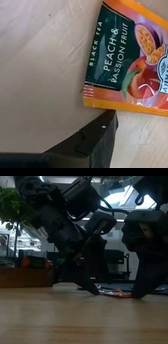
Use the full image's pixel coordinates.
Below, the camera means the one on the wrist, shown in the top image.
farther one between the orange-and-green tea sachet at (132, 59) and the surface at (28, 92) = the orange-and-green tea sachet at (132, 59)
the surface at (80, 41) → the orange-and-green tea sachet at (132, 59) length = 3.3 centimeters
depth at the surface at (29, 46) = 8.4 centimeters
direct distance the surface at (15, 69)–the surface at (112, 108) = 5.3 centimeters
